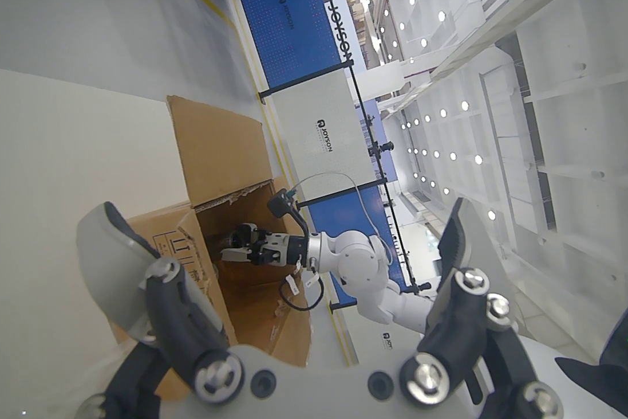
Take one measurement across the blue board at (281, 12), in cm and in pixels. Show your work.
Actual span ≈ 88.3 cm
Edge pixels: (249, 23), (322, 0)
Span in pixels = √((322 − 249)² + (23 − 0)²) = 77 px
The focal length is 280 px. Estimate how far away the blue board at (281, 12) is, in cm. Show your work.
Distance from the camera = focal length × actual span / span in pixels = 280 × 88.3 / 77 = 321.1 cm
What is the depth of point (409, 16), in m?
6.289
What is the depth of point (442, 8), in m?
5.304
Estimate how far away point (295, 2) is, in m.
3.015
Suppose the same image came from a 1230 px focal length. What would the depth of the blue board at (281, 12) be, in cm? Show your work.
Distance from the camera = focal length × actual span / span in pixels = 1230 × 88.3 / 77 = 1410.5 cm
